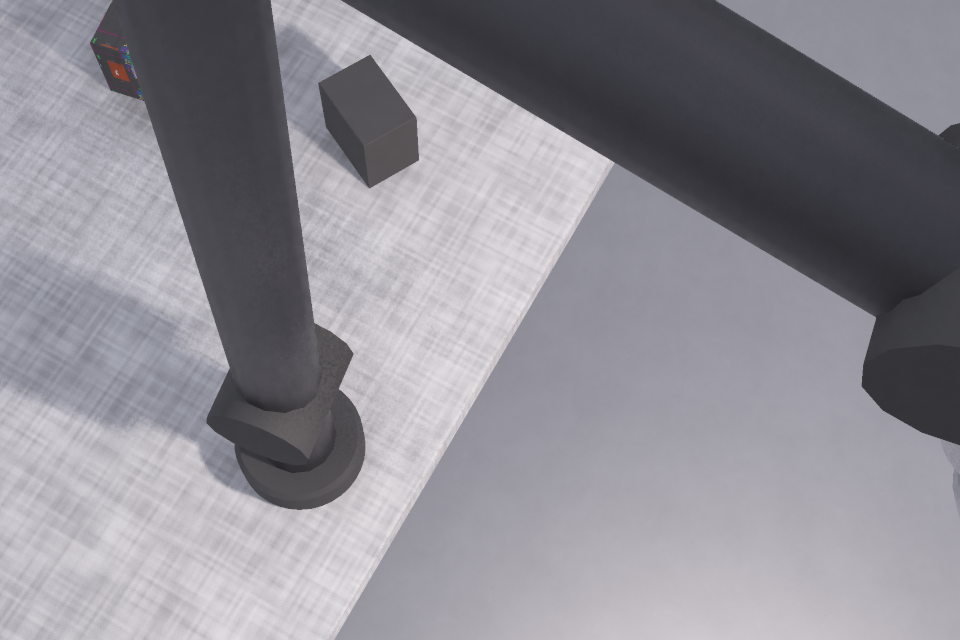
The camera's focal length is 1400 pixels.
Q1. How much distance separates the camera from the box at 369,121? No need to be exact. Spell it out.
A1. one thousand one hundred thirty-seven millimetres

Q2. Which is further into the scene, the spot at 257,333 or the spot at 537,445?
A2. the spot at 537,445

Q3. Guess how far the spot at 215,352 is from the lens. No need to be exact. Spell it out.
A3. one thousand one hundred thirty-eight millimetres

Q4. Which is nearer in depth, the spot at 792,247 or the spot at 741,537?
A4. the spot at 792,247

